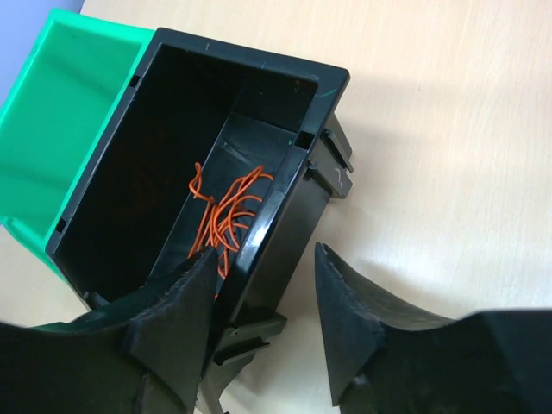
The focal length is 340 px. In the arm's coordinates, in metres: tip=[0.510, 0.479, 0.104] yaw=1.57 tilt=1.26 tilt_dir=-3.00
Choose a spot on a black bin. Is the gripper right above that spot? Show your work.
Black bin: pixel (250, 60)
Going straight down, the gripper lands at: (265, 253)
Gap right in the image ≈ 0.004 m
Gap up in the image ≈ 0.085 m
Image right, in the arm's axes = (cos(yaw), sin(yaw)) = (cos(1.57), sin(1.57)) = (0.001, 1.000)
Image up, in the arm's axes = (-sin(yaw), cos(yaw)) = (-1.000, 0.001)
Move = gap right * image right + gap up * image up = 0.004 * (0.001, 1.000) + 0.085 * (-1.000, 0.001) = (-0.085, 0.004) m
Target = tip + move = (0.510, 0.479) + (-0.085, 0.004) = (0.425, 0.483) m
Length of the move = sqrt((-0.085)^2 + 0.004^2) = 0.085 m
Lined up (within 0.02 m)? 0.085 >= 0.02, so no
